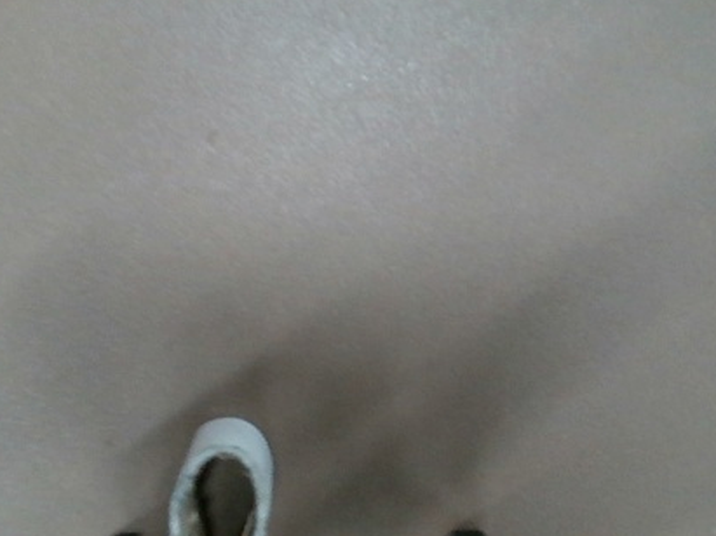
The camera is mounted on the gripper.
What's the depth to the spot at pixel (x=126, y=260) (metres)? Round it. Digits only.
0.13
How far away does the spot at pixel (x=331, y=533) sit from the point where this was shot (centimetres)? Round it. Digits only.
14
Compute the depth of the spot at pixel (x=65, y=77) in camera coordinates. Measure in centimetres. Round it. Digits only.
13
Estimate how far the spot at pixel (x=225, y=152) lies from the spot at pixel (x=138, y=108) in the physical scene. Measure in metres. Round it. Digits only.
0.02
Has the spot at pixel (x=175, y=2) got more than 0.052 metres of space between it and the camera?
Yes
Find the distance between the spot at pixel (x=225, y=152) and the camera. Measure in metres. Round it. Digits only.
0.13
